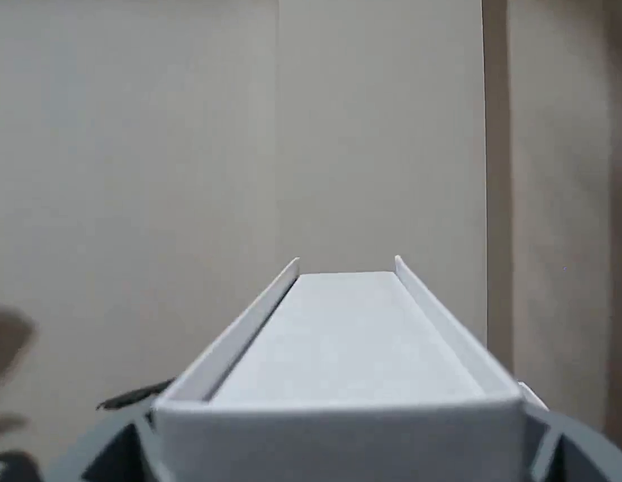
Q1. Judging from the image, how far is the spot at pixel (564, 292) from the spot at pixel (361, 170) in feet? Reply in plain English.
A1. Close to 2.4 feet.

Q2. Range to the spot at pixel (424, 199) in feet? Reply in plain English.
A2. About 4.2 feet from the camera.

Q3. Need depth of the spot at pixel (361, 170) from the camera. Answer in feet. Reply in plain English.
A3. It's roughly 4.2 feet from the lens.

Q4. how far away is the spot at pixel (198, 102) from the camera in this shot
Answer in feet. Reply in plain English.
A4. The camera is 4.6 feet from the spot at pixel (198, 102).

Q5. Is the spot at pixel (564, 292) in excess of 11 feet from the lens?
A5. No

Q6. How far back from the lens is the spot at pixel (503, 275) in feet? Reply in plain English.
A6. 4.9 feet, roughly.

Q7. For the log: distance between the spot at pixel (424, 199) and the spot at pixel (185, 95) in feet? Reply in plain English.
A7. Estimated: 2.2 feet.

Q8. Let me know the depth of the spot at pixel (185, 95). Answer in feet. Reply in plain English.
A8. Roughly 4.6 feet from the viewpoint.

